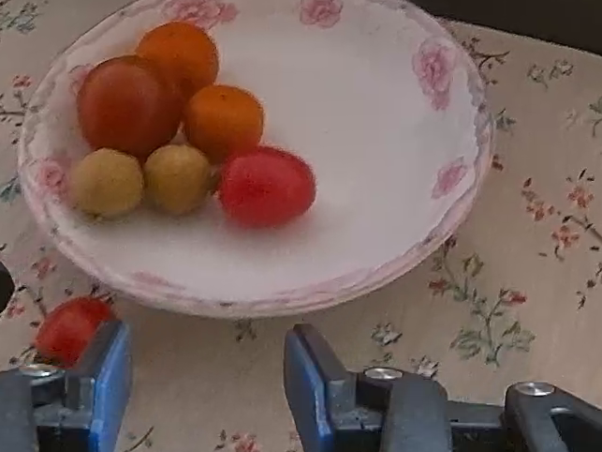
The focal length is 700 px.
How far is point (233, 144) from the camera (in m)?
0.27
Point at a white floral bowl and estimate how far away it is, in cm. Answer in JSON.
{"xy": [362, 86], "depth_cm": 29.6}
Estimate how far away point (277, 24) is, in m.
0.32
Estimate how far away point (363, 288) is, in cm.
20.5
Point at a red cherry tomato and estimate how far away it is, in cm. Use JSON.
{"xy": [269, 188], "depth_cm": 24.4}
